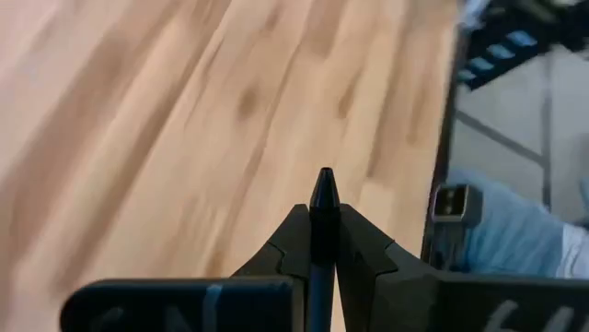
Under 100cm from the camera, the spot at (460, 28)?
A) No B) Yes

B

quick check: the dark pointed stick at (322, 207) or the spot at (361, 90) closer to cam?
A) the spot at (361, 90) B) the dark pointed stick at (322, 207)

B

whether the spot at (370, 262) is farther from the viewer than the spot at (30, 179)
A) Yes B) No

B

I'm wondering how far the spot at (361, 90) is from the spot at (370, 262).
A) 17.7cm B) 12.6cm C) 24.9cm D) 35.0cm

D

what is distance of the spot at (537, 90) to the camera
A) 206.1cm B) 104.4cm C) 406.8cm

A

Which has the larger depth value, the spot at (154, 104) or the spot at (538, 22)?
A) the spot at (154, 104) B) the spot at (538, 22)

B

